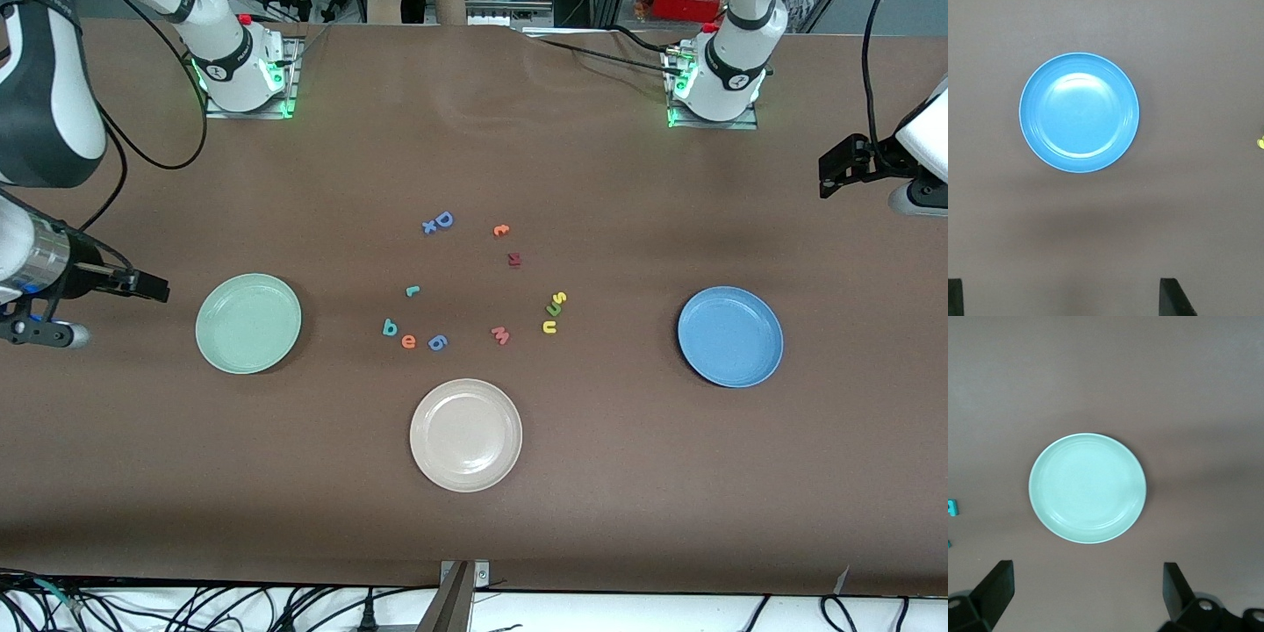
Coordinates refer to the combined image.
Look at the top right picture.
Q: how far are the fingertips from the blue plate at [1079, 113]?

I estimate 427 mm.

